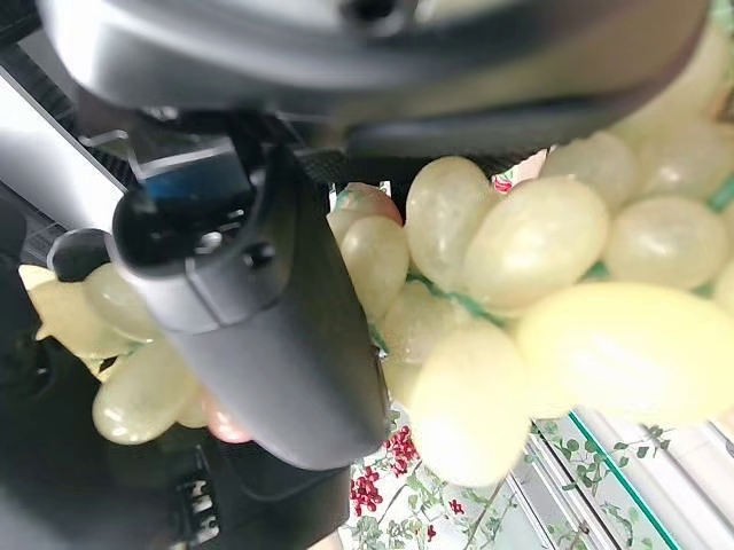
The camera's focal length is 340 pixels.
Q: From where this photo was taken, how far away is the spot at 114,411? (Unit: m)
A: 0.085
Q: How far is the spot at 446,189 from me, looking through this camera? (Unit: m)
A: 0.081
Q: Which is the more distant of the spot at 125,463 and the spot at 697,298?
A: spot at 125,463
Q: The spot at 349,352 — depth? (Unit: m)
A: 0.068
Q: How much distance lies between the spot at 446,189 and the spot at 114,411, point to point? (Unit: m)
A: 0.098
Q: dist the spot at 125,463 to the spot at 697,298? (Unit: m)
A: 0.135
